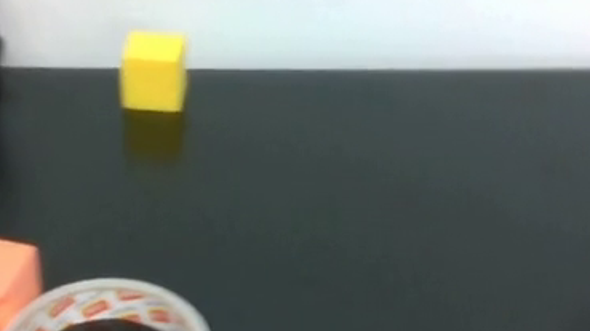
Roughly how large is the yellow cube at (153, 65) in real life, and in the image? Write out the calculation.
Actual size ≈ 4.8 cm
Opposite edges: (153, 34), (153, 111)
Apparent size = 111 − 34 = 77 px
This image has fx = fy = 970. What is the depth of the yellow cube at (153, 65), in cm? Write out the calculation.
Depth = focal length × actual size / apparent size = 970 × 4.8 / 77 = 60.5 cm
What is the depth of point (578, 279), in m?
0.515
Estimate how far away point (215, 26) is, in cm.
67.6
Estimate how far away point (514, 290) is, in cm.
50.5
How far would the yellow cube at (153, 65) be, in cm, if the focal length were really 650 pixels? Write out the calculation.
Depth = focal length × actual size / apparent size = 650 × 4.8 / 77 = 40.5 cm
